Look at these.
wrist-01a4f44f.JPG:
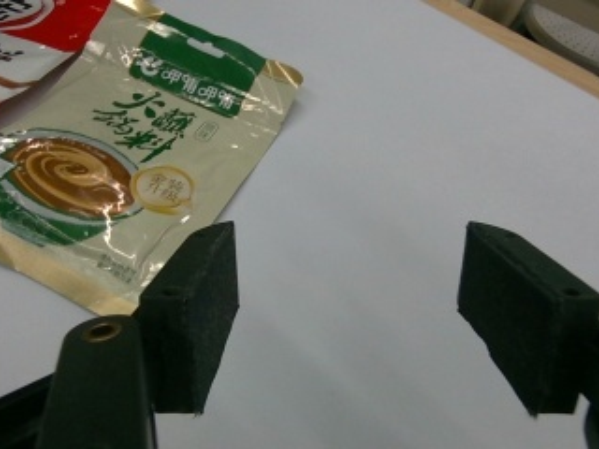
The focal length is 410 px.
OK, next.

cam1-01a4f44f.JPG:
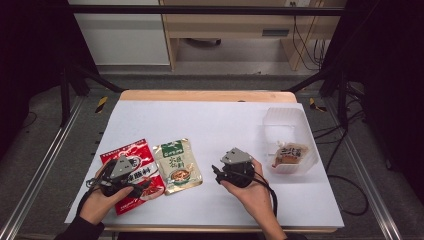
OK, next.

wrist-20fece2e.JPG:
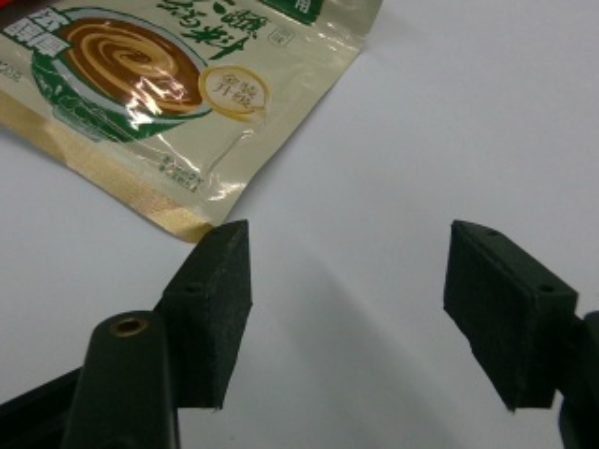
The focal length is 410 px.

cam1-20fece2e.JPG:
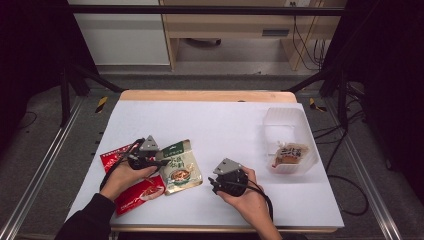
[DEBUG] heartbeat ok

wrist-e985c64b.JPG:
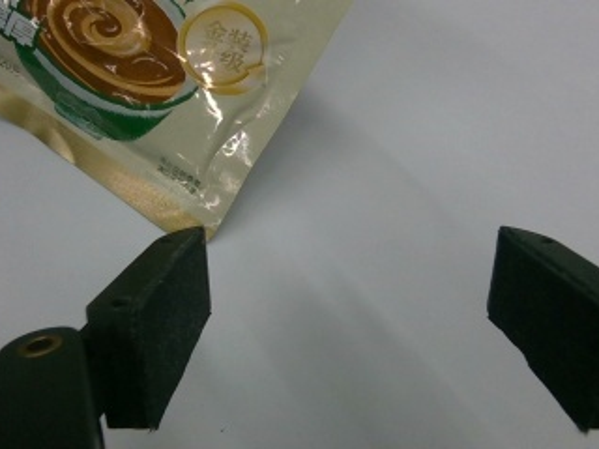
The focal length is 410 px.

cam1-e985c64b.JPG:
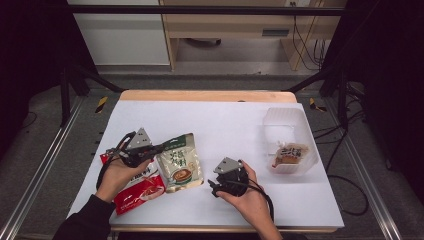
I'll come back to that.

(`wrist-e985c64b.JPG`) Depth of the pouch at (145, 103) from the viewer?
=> About 0.15 meters from the camera.
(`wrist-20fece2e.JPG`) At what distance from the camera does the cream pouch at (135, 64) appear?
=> 0.16 meters from the camera.
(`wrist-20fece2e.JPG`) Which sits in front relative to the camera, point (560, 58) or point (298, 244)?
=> The nearer one is point (298, 244).
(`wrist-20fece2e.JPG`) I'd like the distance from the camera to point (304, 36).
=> Point (304, 36) sits about 0.20 meters away.
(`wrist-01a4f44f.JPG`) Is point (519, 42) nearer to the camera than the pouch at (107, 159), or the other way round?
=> That's the pouch at (107, 159).
